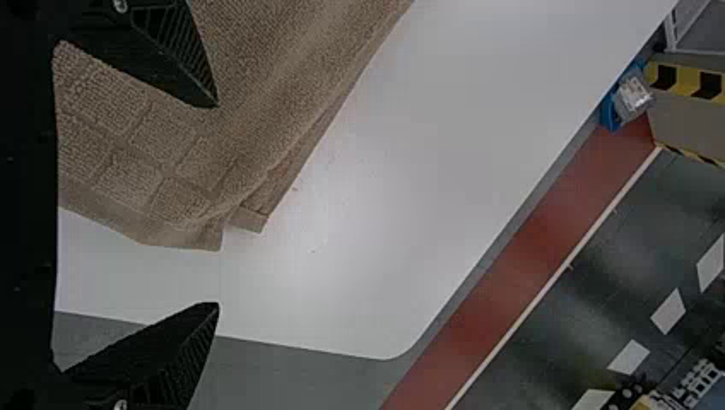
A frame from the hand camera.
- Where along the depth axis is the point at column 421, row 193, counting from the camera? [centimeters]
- 35 cm, roughly.
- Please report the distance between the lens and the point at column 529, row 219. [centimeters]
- About 218 cm.
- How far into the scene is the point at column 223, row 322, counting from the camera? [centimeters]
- Roughly 30 cm.
